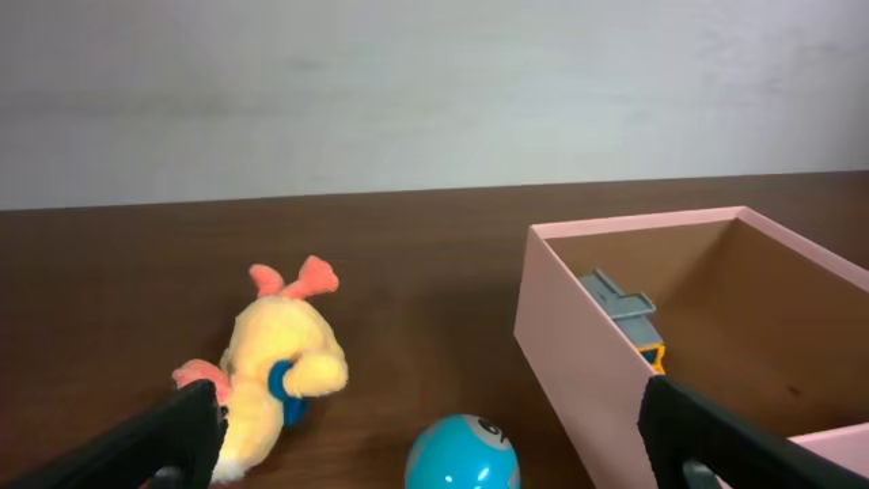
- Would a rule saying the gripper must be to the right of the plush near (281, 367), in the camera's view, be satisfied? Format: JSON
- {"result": "yes"}
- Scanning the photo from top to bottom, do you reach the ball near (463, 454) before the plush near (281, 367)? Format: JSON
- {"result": "no"}
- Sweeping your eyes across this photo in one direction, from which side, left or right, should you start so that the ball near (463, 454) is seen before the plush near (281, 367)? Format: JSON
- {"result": "right"}
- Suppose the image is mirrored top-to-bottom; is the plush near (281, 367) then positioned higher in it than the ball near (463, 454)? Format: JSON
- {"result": "no"}
